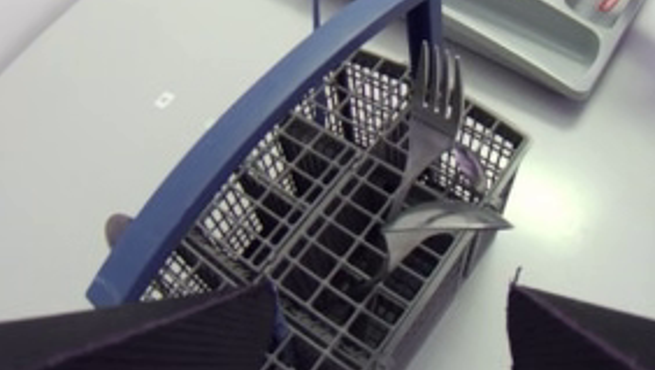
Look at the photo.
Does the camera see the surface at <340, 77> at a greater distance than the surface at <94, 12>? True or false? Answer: False.
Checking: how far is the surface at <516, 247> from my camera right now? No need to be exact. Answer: Approx. 38 centimeters.
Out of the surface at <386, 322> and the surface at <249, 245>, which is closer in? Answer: The surface at <386, 322>.
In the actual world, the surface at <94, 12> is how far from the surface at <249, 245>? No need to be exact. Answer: Approx. 48 centimeters.
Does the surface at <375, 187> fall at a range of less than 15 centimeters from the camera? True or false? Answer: False.
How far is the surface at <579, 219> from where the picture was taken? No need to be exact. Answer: Approx. 38 centimeters.
